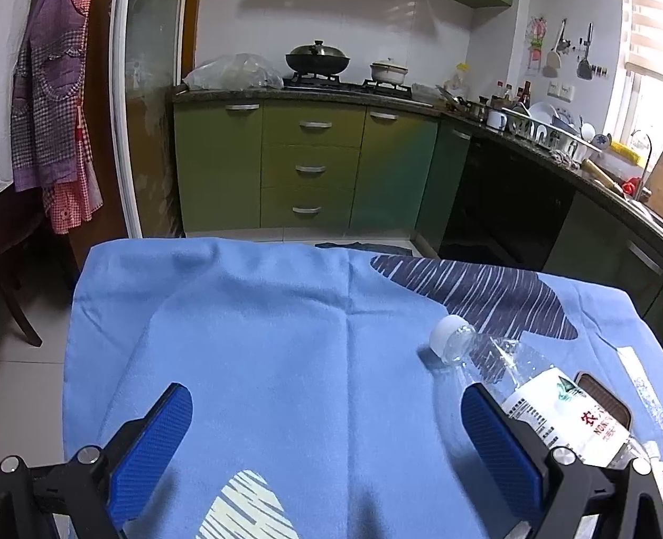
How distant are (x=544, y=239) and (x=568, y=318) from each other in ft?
2.721

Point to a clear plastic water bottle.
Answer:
[512,379]

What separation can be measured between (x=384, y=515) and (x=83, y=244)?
1.223 m

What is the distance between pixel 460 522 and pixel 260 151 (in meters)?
1.494

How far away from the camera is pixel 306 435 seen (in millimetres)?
170

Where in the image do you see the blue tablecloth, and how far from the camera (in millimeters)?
(274, 347), 219 millimeters

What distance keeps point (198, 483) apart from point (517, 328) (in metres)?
0.282

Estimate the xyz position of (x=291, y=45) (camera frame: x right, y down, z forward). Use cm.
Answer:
(-21.9, -130.7, 155.3)

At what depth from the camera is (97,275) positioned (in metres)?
0.247

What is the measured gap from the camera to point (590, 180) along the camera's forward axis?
29.31 inches

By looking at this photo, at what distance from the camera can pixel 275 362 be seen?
0.688 ft

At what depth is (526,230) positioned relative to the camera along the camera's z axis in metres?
1.019

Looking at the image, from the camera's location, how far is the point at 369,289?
10.57 inches

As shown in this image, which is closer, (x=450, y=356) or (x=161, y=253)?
(x=450, y=356)

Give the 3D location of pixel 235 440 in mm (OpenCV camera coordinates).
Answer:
(-55, 97, 161)

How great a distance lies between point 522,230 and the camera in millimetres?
1041

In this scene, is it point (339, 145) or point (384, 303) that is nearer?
point (384, 303)

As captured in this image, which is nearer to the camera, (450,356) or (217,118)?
(450,356)

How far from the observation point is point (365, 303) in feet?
0.857
